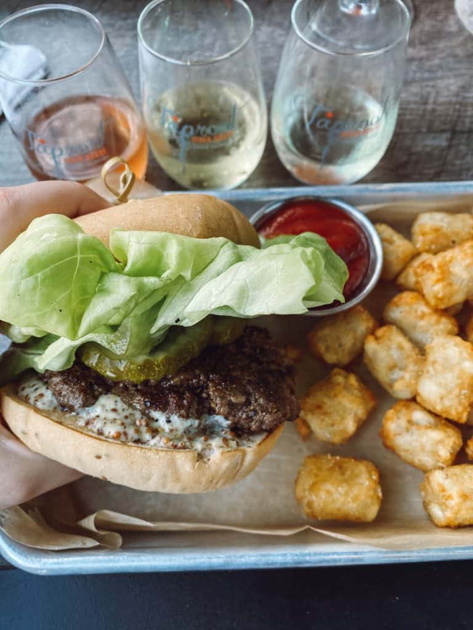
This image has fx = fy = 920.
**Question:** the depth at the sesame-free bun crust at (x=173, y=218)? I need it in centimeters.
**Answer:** From the lens, the sesame-free bun crust at (x=173, y=218) is about 37.4 centimeters away.

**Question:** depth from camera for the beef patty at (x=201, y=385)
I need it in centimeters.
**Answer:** The depth of the beef patty at (x=201, y=385) is 37.2 centimeters.

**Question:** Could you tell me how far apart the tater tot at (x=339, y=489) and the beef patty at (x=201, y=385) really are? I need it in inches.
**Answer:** The tater tot at (x=339, y=489) and the beef patty at (x=201, y=385) sit about 3.4 inches from each other.

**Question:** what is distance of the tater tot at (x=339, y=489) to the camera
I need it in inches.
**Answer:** The tater tot at (x=339, y=489) has a depth from the camera of 16.1 inches.

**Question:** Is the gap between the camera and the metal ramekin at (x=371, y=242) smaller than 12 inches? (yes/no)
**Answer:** No

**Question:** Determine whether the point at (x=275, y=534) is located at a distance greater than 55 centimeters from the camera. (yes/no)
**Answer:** No

